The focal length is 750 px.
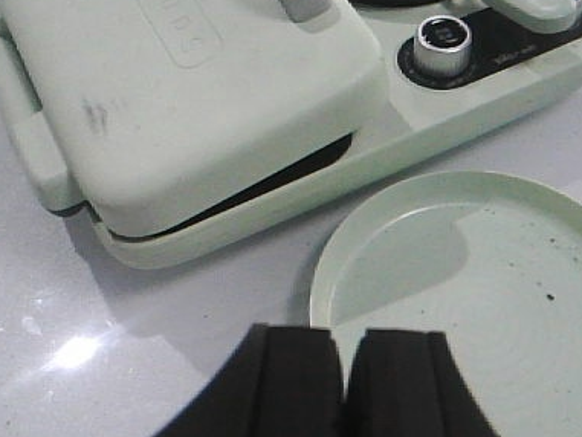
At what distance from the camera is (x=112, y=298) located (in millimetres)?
432

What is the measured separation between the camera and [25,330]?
423mm

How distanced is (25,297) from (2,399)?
60 millimetres

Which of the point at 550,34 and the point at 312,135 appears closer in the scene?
the point at 312,135

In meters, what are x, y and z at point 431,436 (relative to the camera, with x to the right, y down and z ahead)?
(0.016, 0.025, 0.087)

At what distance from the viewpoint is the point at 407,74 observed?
0.436 m

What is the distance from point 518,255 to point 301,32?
0.582 feet

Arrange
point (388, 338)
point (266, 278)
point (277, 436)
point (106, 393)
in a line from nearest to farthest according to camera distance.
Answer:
point (277, 436), point (388, 338), point (106, 393), point (266, 278)

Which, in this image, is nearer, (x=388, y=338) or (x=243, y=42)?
(x=388, y=338)

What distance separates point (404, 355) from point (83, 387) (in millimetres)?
328

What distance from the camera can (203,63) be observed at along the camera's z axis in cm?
38.1

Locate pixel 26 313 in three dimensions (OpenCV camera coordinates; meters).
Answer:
(-0.145, 0.053, 0.429)

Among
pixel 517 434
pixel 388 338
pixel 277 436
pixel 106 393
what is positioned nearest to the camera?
pixel 277 436

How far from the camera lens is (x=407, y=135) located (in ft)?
1.353

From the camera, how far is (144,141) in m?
0.364

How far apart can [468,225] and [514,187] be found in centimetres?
3.6

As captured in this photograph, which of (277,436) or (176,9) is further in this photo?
(176,9)

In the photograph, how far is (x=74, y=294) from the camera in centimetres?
43.4

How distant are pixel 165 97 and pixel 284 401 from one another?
298 mm

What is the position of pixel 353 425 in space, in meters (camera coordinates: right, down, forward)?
(0.008, 0.027, 0.097)

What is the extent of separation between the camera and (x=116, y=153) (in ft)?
1.193

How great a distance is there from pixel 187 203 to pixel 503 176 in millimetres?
190

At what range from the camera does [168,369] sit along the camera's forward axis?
40.5 cm
